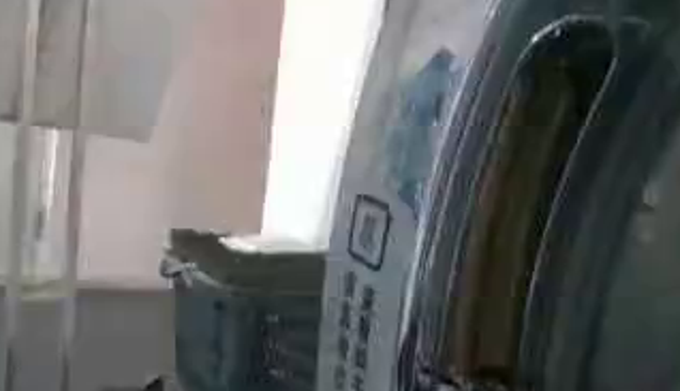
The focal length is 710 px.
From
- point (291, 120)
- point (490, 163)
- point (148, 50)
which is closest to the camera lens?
point (490, 163)

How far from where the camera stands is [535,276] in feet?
0.771

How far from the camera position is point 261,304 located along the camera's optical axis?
1406 mm

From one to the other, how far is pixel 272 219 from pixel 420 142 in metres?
1.726

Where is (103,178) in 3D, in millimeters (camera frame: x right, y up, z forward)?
(-976, 71, 2845)

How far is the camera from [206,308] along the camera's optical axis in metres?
1.468

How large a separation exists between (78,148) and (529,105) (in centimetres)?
120.8

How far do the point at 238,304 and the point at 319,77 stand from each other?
695 millimetres

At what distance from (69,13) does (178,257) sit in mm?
575

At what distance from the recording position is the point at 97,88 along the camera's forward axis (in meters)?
1.403

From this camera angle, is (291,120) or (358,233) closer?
(358,233)

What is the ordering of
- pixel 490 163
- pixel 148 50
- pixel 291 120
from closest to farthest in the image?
pixel 490 163, pixel 148 50, pixel 291 120

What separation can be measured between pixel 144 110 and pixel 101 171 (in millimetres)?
1452

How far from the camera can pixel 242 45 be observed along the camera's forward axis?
3047 mm

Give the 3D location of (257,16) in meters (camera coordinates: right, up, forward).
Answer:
(-0.361, 0.770, 3.064)

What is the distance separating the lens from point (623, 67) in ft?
0.719

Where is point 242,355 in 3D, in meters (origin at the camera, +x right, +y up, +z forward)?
(-0.200, -0.326, 1.417)

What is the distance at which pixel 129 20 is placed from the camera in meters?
1.410

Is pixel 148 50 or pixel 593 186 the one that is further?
pixel 148 50

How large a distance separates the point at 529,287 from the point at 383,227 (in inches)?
1.99

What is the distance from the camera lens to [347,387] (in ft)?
0.791

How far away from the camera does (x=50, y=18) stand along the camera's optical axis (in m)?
1.274
